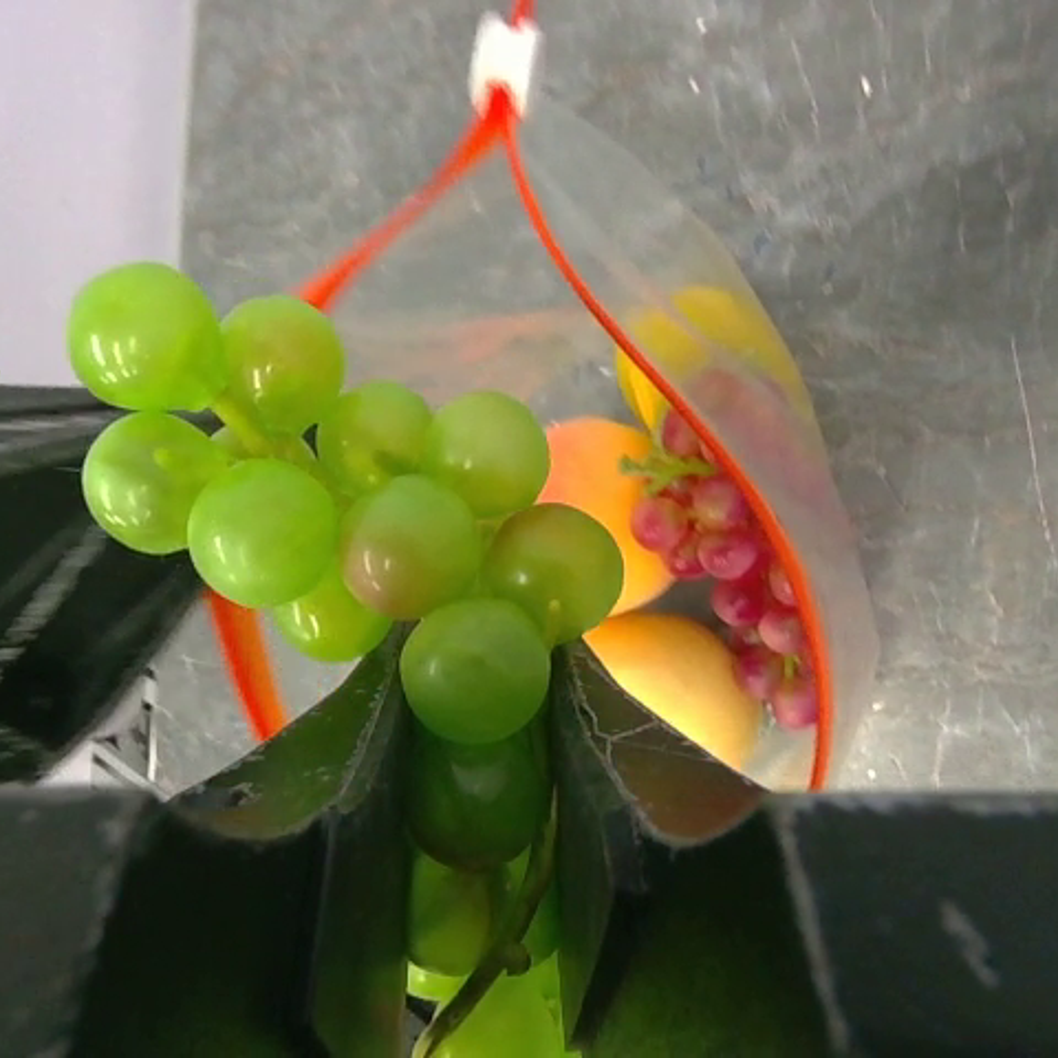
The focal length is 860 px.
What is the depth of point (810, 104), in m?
0.334
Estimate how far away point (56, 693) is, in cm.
15.3
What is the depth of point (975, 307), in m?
0.302
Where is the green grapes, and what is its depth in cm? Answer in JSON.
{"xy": [360, 516], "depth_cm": 11.2}
